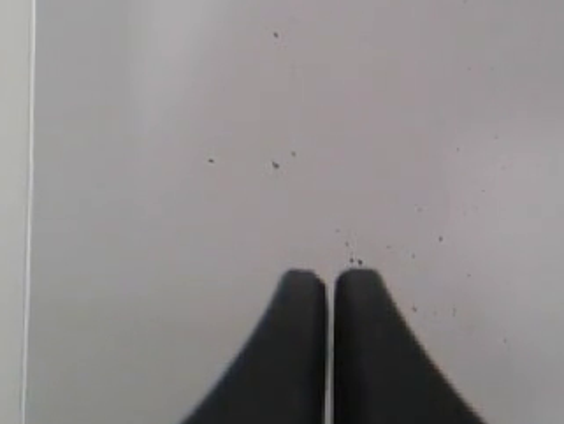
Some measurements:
The range offset of pixel (174, 405) beyond pixel (536, 294) is 268 mm.
The range offset of pixel (81, 287) beyond pixel (494, 111) is 341 mm.
The vector from pixel (32, 185) to pixel (536, 294) has a length of 668 mm.
The distance from the camera to pixel (143, 305) is 1031 mm.
The straight-line distance between pixel (81, 287) and pixel (64, 178) is 135 mm.
The vector from pixel (174, 405) to pixel (494, 111) has a length of 500 mm.
In this image, the depth of pixel (32, 185) is roughly 1133 mm.
The image puts pixel (64, 178) at a depth of 1099 mm.
